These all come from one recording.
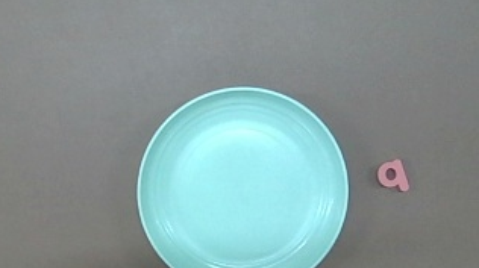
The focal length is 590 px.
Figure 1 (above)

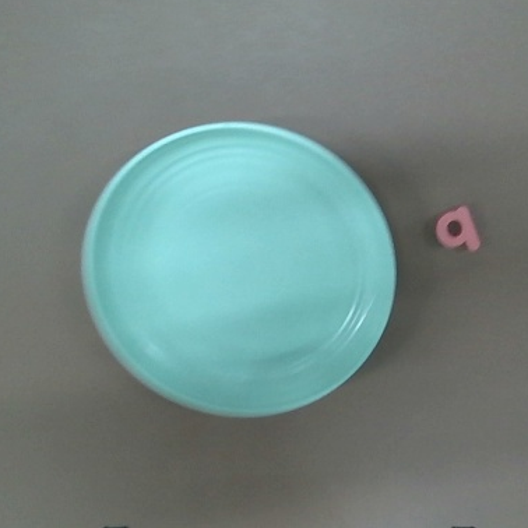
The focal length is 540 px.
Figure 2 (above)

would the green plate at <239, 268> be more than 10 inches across no
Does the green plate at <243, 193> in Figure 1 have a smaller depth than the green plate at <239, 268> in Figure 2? no
